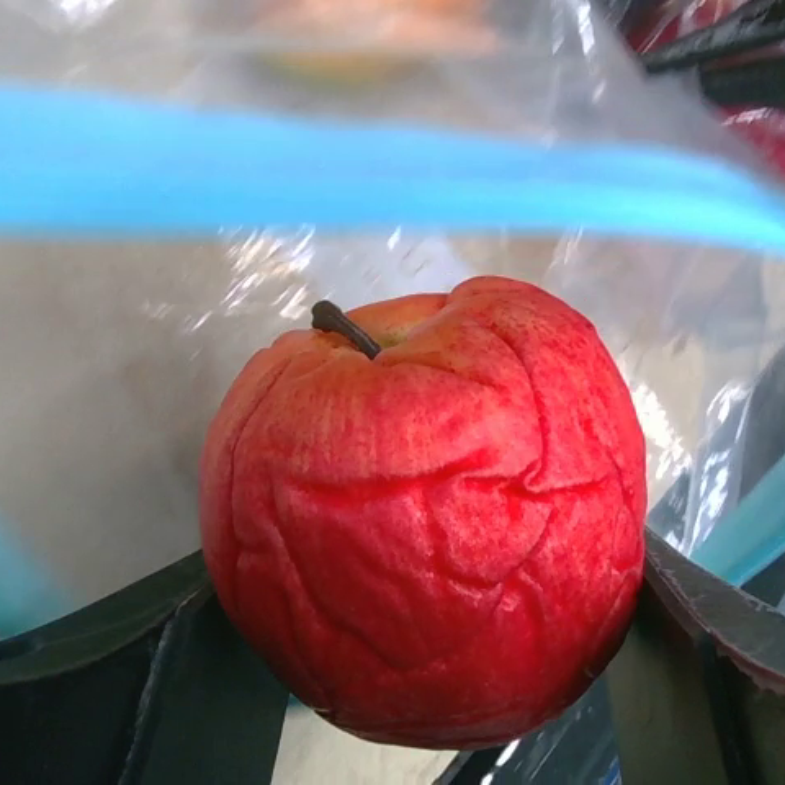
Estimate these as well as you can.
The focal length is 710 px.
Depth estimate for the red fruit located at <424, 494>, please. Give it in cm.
8.2
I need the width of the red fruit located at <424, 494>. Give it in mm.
59
